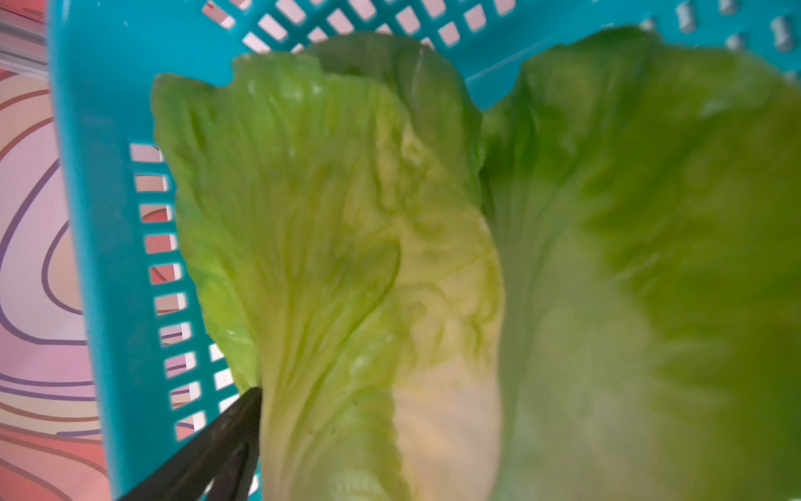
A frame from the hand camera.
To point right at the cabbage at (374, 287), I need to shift 0.01 m left and 0.04 m up.
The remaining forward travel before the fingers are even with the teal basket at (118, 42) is 0.08 m.
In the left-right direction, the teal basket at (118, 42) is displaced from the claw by 0.11 m left.
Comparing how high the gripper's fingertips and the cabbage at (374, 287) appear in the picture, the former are lower.
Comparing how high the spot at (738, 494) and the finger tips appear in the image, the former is lower.
